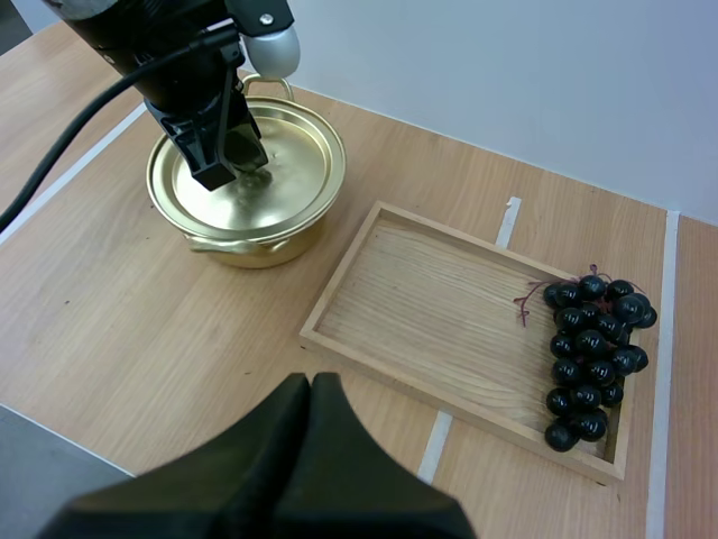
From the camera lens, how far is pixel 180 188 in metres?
0.372

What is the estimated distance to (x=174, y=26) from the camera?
221mm

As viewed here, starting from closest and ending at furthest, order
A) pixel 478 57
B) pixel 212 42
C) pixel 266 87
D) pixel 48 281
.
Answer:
pixel 212 42, pixel 48 281, pixel 478 57, pixel 266 87

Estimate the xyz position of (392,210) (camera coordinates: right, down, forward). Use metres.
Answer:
(0.027, -0.062, 0.427)

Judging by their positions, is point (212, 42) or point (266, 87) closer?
point (212, 42)

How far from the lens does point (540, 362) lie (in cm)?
36.7

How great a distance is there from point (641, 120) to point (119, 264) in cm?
51.4

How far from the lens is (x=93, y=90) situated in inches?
21.07

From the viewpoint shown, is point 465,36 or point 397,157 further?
point 397,157

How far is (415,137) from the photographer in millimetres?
515

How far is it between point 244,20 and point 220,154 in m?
0.073

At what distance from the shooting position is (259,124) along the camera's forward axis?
413 mm

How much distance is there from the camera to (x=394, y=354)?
14.37 inches

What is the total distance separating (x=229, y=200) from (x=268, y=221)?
0.132 ft

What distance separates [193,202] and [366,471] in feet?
1.121

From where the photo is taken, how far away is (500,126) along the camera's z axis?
480 mm

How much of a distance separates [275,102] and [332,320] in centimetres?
22.0

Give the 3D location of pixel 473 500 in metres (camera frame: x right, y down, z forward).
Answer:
(0.081, 0.166, 0.317)

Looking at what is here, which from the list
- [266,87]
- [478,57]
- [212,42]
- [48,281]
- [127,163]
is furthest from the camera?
[266,87]

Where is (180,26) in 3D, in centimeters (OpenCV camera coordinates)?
(-9.5, -12.8, 22.3)

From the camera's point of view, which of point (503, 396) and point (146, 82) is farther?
point (503, 396)

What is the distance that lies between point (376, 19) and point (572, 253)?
0.310m

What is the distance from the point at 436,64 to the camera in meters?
0.453
